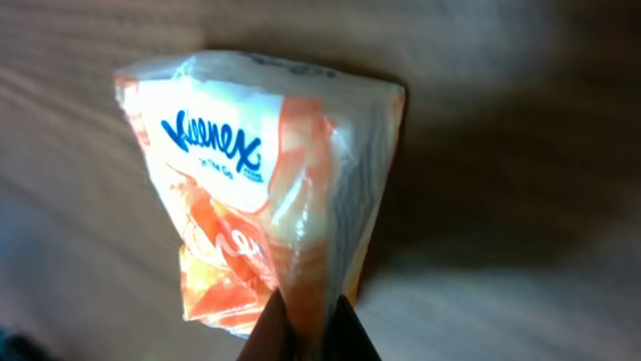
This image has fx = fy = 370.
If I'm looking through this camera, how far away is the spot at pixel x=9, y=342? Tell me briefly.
From where the picture was taken, the spot at pixel x=9, y=342 is about 41.2 centimetres away.
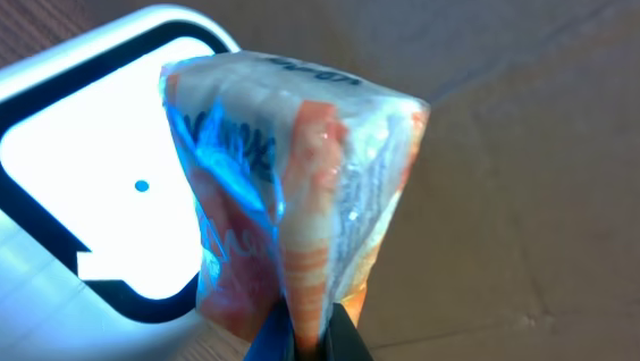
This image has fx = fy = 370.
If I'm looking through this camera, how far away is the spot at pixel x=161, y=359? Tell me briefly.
From where the picture was taken, the spot at pixel x=161, y=359 is about 10.1 centimetres away.
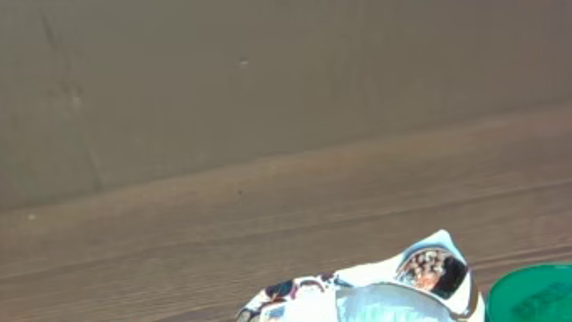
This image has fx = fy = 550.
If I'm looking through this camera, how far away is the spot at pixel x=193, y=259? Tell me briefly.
From where the picture was taken, the spot at pixel x=193, y=259 is about 46.3 centimetres away.
